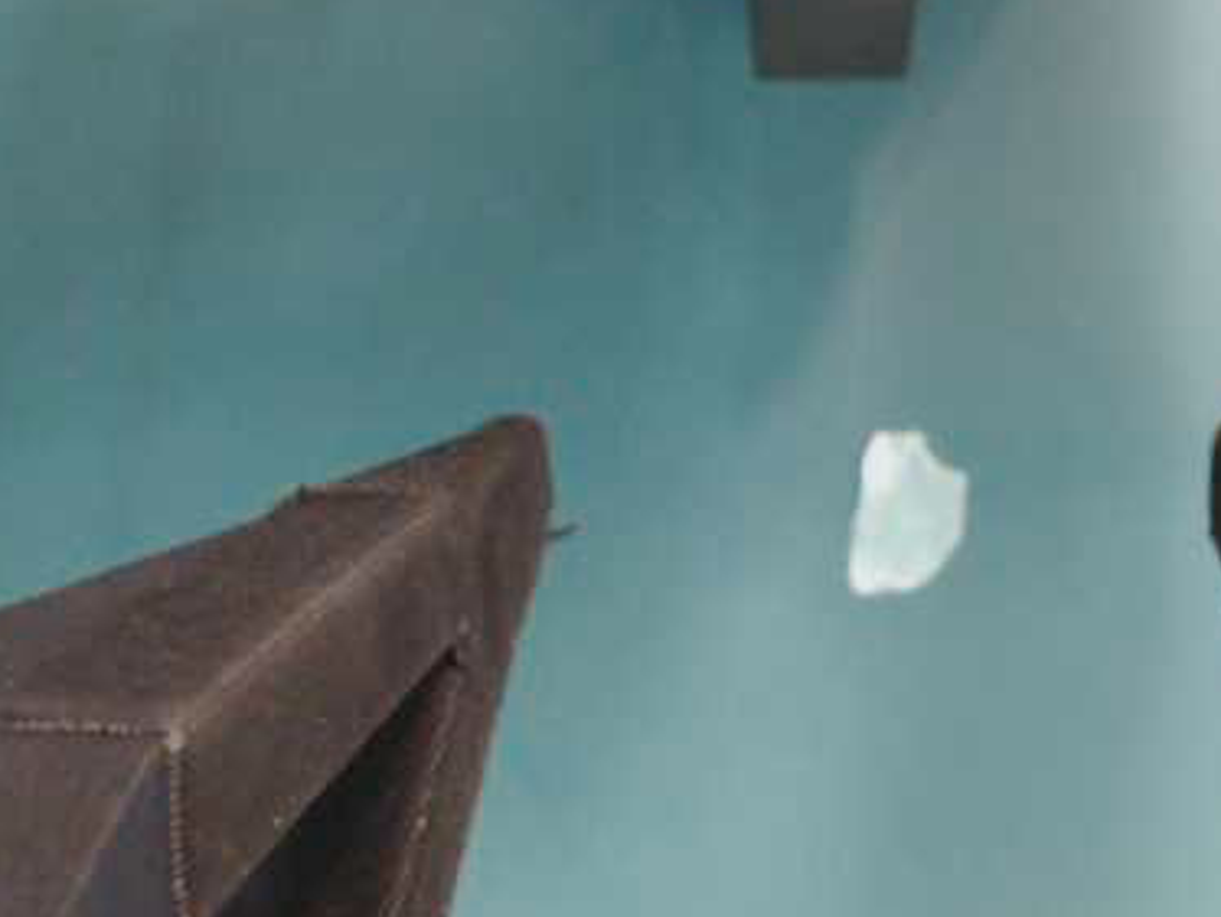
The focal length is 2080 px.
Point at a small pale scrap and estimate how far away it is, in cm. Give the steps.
Pixel: (909, 513)
Opposite edges: (901, 596), (920, 431)
Span in pixels = √((920 − 901)² + (596 − 431)²) = 166 px
Actual span ≈ 1.8 cm
Depth = focal length × actual span / span in pixels = 2080 × 1.8 / 166 = 22.6 cm
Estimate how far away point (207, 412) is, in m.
0.227
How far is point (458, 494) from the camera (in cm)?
13.8
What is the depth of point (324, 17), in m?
0.237
